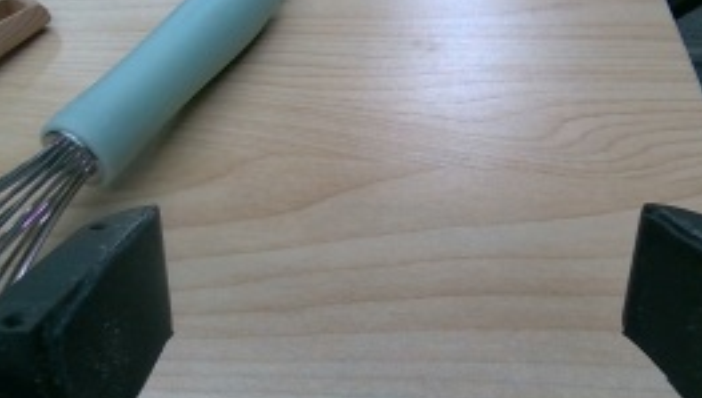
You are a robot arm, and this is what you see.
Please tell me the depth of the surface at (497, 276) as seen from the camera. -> 0.151m
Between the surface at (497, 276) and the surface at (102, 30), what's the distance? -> 0.177m
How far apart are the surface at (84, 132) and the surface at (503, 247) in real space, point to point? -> 0.116m
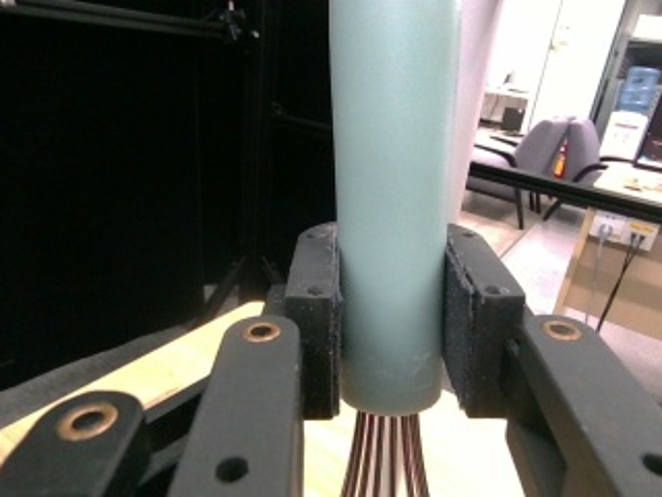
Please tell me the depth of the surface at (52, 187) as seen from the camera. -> 1.088m
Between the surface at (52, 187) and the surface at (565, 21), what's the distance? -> 4.727m
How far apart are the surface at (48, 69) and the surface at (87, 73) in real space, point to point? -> 0.082m
